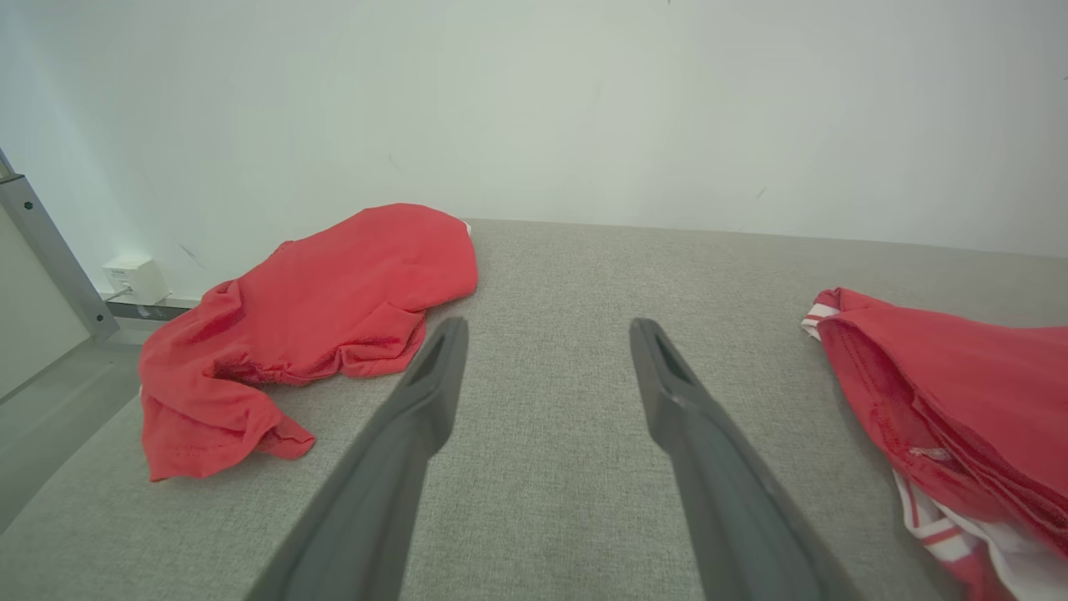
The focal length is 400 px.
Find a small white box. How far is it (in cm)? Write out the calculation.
Pixel: (131, 272)
Opposite edges: (130, 255), (142, 304)
Size in pixels = √((142 − 130)² + (304 − 255)²) = 50 px
Real size ≈ 10.2 cm
Distance = focal length × real size ÷ size in pixels = 400 × 10.2 ÷ 50 = 81.6 cm
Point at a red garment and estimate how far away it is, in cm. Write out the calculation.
Pixel: (317, 315)
Opposite edges: (146, 457), (455, 218)
Size in pixels = √((455 − 146)² + (457 − 218)²) = 391 px
Real size ≈ 29.5 cm
Distance = focal length × real size ÷ size in pixels = 400 × 29.5 ÷ 391 = 30.2 cm
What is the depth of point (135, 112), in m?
0.650
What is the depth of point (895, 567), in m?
0.170
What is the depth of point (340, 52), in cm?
57.5
